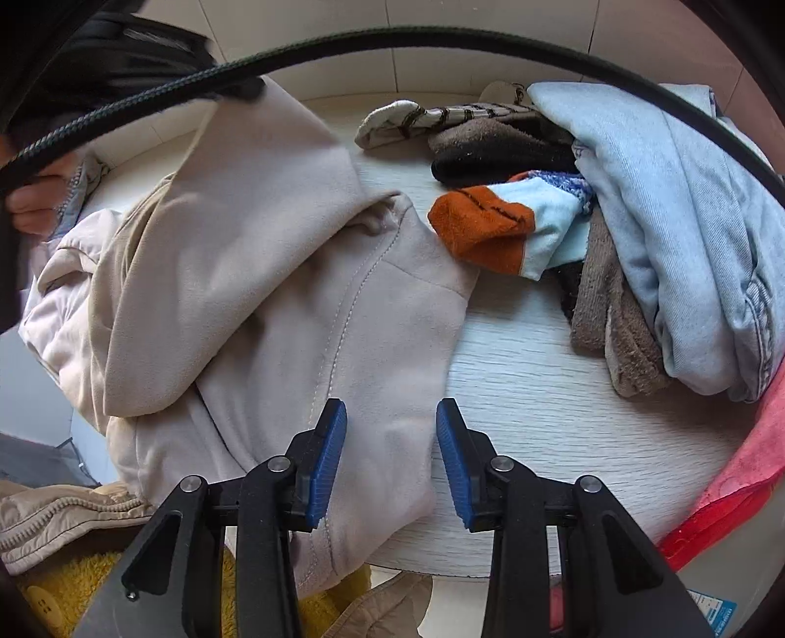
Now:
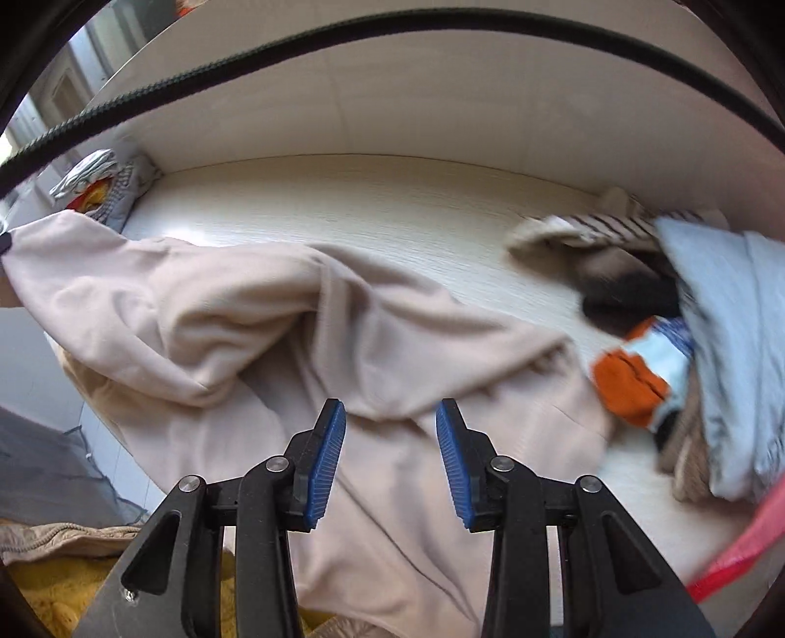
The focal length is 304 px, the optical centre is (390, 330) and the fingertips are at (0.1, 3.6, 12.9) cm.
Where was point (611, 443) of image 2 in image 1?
[472, 301]
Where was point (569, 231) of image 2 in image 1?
[412, 107]
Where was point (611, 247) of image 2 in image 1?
[472, 119]
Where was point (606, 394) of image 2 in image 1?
[446, 237]
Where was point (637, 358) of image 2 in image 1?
[482, 189]
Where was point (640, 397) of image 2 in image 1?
[485, 225]
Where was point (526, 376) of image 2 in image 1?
[356, 240]
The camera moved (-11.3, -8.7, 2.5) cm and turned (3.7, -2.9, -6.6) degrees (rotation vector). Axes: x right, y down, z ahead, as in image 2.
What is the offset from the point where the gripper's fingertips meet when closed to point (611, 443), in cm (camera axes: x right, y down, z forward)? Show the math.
In image 1: (472, 301)
Lens distortion: too large to triangulate
Depth by eye: about 17.8 cm
Right of the camera: about 17.2 cm
Down from the camera: about 8.8 cm
Offset = (right, down, depth) - fingertips = (17.2, 8.8, 17.8) - (0.1, 3.6, 12.9) = (17.1, 5.2, 4.9) cm
Between the fingers? no
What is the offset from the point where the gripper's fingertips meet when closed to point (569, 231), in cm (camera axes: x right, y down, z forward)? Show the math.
In image 1: (412, 107)
Lens distortion: too large to triangulate
Depth by eye: about 20.6 cm
Right of the camera: about 14.5 cm
Down from the camera: about -8.1 cm
Offset = (right, down, depth) - fingertips = (14.5, -8.1, 20.6) - (0.1, 3.6, 12.9) = (14.4, -11.7, 7.7) cm
Between the fingers? no
